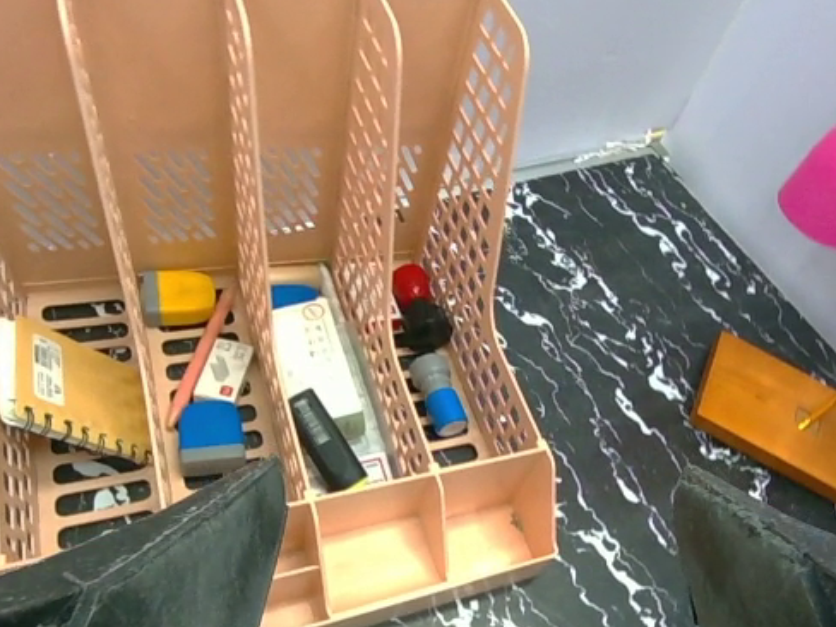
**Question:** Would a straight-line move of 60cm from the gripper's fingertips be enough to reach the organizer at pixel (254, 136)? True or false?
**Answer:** True

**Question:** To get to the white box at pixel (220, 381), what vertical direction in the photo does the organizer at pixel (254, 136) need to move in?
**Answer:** Down

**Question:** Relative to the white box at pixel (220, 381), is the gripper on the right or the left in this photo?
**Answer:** Right

